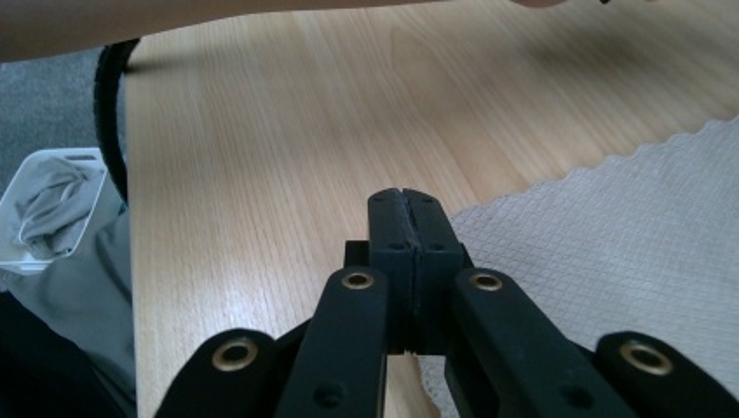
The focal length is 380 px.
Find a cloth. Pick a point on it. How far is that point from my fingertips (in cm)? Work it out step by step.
Where the fingertips would meet: pixel (398, 230), depth ≈ 11.2 cm
Cloth: pixel (54, 204), depth ≈ 81.6 cm
Ahead = object depth - fingertip depth = 81.6 - 11.2 = 70.4 cm
Right of the fingertips ≈ -69.1 cm
Down from the fingertips ≈ -1.5 cm
Straight-line distance = √(ahead² + right² + down²) = √(70.4² + (-69.1)² + (-1.5)²) = 98.7 cm
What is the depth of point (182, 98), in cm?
17.9
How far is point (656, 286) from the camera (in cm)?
12.6
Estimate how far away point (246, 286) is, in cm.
13.1
